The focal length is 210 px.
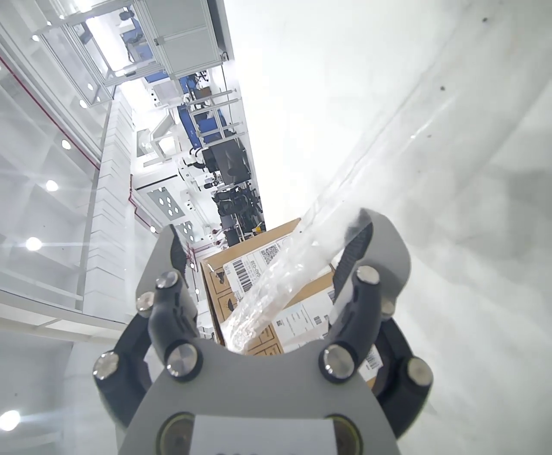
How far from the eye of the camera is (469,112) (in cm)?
6.6

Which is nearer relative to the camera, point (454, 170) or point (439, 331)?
point (454, 170)

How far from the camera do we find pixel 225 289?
260mm

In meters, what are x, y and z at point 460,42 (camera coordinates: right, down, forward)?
(0.064, -0.060, 0.058)

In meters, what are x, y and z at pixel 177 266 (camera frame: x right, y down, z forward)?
(-0.044, 0.022, 0.100)

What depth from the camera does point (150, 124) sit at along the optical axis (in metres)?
6.263

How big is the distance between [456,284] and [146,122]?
7.897 m

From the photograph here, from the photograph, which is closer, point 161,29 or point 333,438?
point 333,438

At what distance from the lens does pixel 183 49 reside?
2.635m

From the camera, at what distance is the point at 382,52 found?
0.086m

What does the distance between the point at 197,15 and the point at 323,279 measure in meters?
3.515

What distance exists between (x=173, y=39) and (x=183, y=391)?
3656mm

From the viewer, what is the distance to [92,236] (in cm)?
416.5

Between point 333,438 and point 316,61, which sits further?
point 316,61

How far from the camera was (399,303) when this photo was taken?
163 mm

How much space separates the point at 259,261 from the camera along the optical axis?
0.903 feet

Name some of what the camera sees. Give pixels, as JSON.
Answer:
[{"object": "clear tape", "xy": [277, 285]}]

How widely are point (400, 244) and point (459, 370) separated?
0.125 meters
